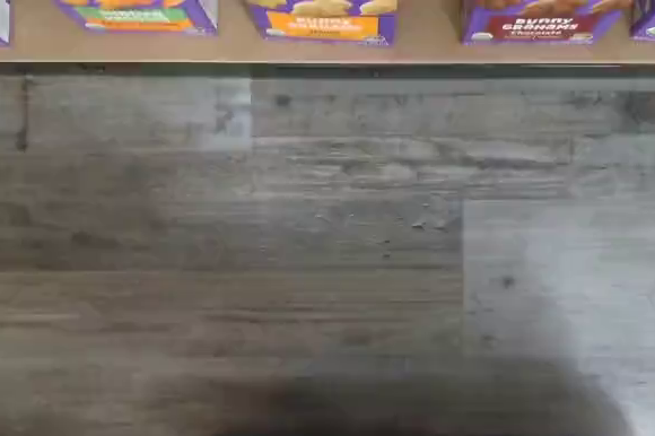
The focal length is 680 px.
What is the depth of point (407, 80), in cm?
79.2
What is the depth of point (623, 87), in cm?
78.5
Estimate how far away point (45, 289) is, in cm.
80.3
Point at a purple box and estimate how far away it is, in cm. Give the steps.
Pixel: (360, 22)
Edge pixels: (255, 23), (395, 23)
Span in the image = 395 - 255 = 140 px
Physical span ≈ 13.8 cm
Depth = focal length × physical span / span in the image = 680 × 13.8 / 140 = 67.0 cm
